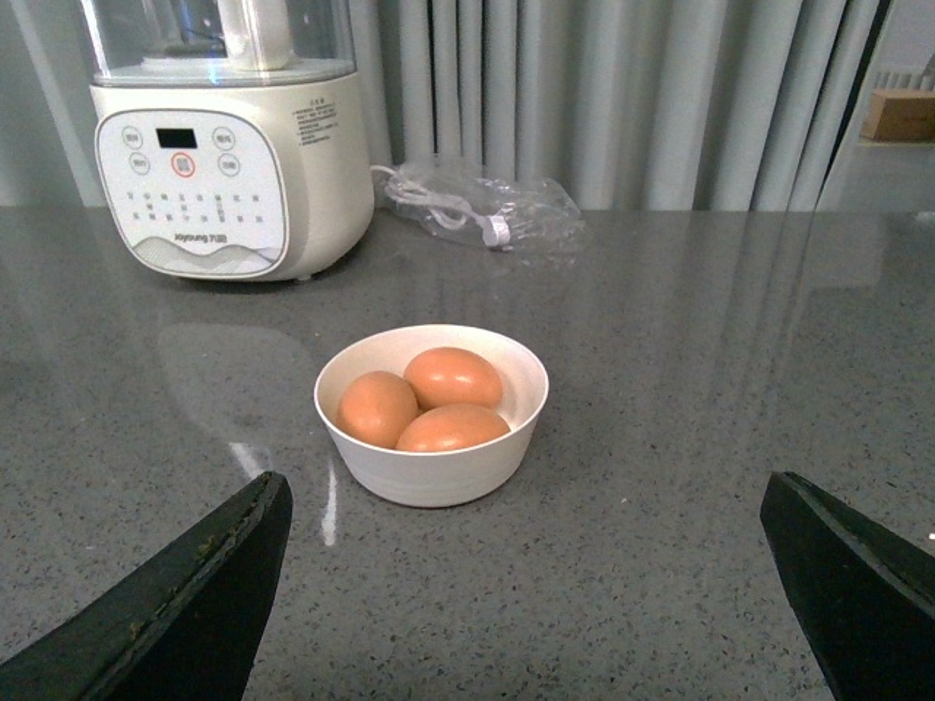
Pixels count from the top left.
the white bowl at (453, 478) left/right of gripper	Left
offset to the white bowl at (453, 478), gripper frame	0.015 m left; 0.108 m down; 0.123 m forward
